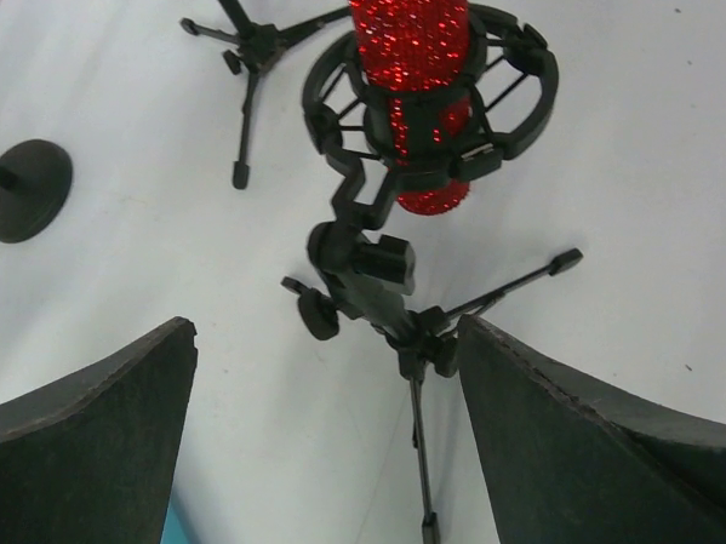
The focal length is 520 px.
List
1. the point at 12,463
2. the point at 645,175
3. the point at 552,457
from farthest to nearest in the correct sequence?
the point at 645,175 → the point at 552,457 → the point at 12,463

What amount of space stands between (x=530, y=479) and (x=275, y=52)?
0.428m

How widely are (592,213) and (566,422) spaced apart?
292mm

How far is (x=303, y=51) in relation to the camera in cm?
46.2

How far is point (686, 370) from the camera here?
303 millimetres

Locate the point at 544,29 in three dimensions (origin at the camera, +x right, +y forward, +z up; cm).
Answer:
(13.7, 40.3, 18.4)

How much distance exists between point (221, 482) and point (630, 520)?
1.082ft

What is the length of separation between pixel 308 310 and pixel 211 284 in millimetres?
223

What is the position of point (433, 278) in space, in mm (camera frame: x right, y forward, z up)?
(47, 359, -4)

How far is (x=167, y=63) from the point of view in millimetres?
505

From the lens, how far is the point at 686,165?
341 mm

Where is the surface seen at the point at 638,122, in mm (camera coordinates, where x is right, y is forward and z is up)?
(183, 359, 100)

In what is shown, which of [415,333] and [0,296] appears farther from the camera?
[0,296]

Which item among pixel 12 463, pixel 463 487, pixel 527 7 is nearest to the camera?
pixel 12 463

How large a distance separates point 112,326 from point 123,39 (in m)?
0.323

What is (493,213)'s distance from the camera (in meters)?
0.363

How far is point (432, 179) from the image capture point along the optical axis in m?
0.182

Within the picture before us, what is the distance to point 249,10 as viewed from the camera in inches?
19.63

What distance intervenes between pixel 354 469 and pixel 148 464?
0.243 metres

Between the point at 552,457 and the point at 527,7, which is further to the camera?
the point at 527,7

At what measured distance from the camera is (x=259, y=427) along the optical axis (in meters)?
0.356

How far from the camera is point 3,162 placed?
497mm

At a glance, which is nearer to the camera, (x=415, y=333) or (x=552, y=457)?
(x=552, y=457)
